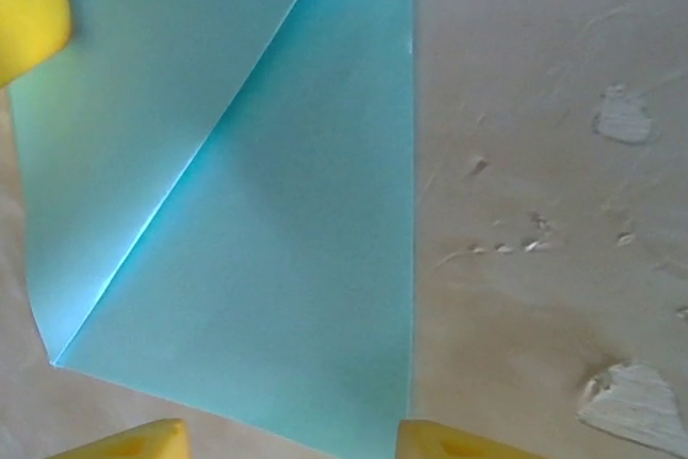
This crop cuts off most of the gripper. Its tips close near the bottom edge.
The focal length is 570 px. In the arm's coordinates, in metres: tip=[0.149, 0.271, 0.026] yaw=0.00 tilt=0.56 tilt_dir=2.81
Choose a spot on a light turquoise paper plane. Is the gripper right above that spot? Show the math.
Light turquoise paper plane: pixel (256, 307)
Going straight down, the gripper lands at: (343, 395)
Gap right in the image ≈ -0.019 m
Gap up in the image ≈ 0.014 m
Image right, in the arm's axes = (cos(yaw), sin(yaw)) = (cos(0.00), sin(0.00)) = (1.000, 0.000)
Image up, in the arm's axes = (-sin(yaw), cos(yaw)) = (0.000, 1.000)
Move = gap right × image right + gap up × image up = -0.019 × (1.000, 0.000) + 0.014 × (0.000, 1.000) = (-0.019, 0.014) m
Target = tip + move = (0.149, 0.271) + (-0.019, 0.014) = (0.130, 0.285) m
Length of the move = √((-0.019)² + 0.014²) = 0.024 m
Lined up (within 0.02 m)? 0.024 ≥ 0.02, so no
